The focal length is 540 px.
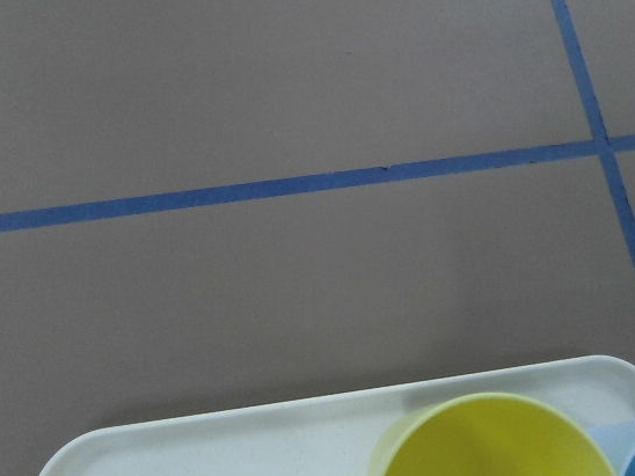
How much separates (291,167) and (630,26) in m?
0.243

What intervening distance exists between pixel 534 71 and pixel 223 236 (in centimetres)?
21.6

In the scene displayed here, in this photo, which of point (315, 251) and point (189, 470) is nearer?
point (189, 470)

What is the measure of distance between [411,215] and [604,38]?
7.04 inches

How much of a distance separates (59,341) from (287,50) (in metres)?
0.205

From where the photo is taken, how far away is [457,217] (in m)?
0.302

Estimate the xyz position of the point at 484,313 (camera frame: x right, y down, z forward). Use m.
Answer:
(0.090, 0.041, 0.288)

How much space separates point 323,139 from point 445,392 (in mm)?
153

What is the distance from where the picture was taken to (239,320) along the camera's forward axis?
281mm

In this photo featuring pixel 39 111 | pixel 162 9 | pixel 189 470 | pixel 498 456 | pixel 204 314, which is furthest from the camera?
pixel 162 9

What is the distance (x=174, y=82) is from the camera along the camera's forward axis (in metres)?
0.316

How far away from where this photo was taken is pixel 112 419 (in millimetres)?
266

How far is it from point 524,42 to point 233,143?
193 mm

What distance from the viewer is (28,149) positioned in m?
0.300

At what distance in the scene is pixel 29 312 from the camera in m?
0.278

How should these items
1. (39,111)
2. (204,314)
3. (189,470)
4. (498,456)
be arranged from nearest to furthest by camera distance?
(498,456) < (189,470) < (204,314) < (39,111)

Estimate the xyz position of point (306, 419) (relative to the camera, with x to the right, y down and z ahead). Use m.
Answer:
(-0.005, 0.090, 0.267)

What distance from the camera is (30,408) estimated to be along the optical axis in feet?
0.871

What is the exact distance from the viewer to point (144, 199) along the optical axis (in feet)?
0.972

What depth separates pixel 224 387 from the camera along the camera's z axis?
0.893 feet

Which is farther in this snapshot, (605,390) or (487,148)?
(487,148)

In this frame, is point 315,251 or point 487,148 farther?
point 487,148

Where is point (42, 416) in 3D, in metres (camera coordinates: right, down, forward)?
(-0.133, 0.086, 0.265)
